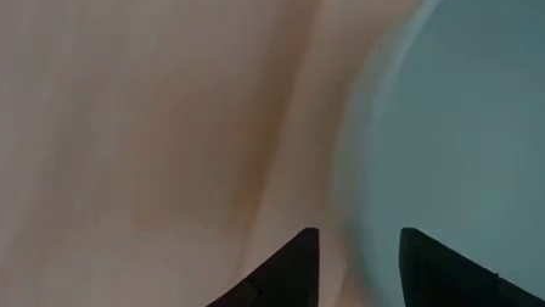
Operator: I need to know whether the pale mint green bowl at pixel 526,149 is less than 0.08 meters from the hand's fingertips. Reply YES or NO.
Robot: NO
